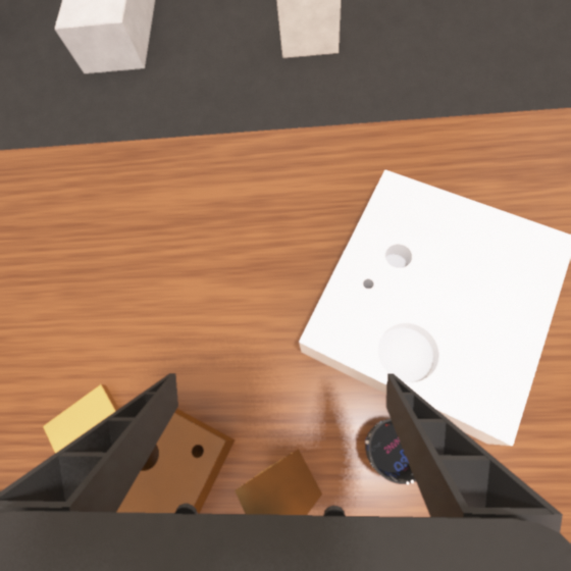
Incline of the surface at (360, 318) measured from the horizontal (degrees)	0
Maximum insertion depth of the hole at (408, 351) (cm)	1.7
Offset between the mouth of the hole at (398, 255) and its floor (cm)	2.3
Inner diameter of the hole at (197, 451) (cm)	1.0
